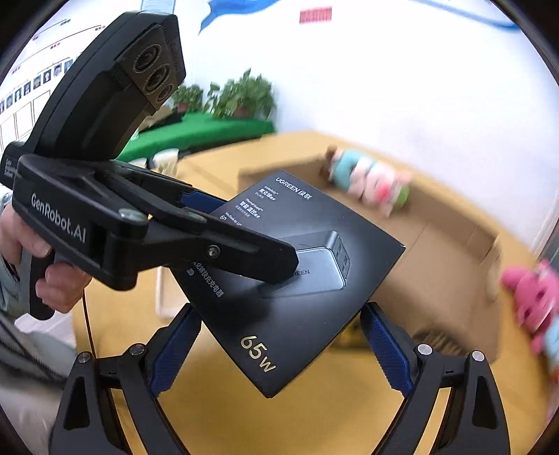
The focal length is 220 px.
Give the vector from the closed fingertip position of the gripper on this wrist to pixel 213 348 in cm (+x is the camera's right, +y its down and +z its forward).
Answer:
(-7.4, 8.2, 8.2)

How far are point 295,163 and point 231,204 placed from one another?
0.33 metres

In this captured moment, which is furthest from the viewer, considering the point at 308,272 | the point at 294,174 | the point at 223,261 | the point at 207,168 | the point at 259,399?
the point at 207,168

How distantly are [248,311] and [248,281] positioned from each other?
0.02m

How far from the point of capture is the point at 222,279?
11.5 cm

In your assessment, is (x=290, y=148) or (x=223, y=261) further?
(x=290, y=148)

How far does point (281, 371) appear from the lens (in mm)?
87

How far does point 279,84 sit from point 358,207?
1.17 metres

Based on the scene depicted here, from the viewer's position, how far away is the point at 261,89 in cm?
111.3

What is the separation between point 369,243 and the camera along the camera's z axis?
0.390 ft

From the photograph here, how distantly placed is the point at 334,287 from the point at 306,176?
408 mm

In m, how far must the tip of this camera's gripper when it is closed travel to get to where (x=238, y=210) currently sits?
0.07

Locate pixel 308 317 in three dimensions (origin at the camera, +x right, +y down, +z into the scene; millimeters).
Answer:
(14, 37, 100)

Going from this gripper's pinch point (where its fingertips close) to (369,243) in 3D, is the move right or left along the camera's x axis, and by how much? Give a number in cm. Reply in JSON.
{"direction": "right", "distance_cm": 5.2}

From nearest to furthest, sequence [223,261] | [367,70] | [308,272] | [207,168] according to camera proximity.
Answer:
[223,261] → [308,272] → [207,168] → [367,70]

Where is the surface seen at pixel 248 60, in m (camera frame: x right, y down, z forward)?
(-0.227, -1.355, 1.169)

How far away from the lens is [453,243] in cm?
37.8

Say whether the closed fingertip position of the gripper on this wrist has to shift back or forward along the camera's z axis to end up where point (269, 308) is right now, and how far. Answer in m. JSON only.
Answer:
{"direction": "back", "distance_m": 0.025}

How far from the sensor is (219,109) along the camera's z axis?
1.21 m

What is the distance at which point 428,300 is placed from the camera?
10.35 inches

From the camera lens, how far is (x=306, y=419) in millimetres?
156

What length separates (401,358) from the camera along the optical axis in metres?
0.07

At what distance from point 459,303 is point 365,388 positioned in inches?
9.00

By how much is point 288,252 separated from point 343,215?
0.164 feet

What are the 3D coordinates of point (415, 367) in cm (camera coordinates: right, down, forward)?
(5.6, 5.2, 6.4)

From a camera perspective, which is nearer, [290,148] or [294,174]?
[294,174]
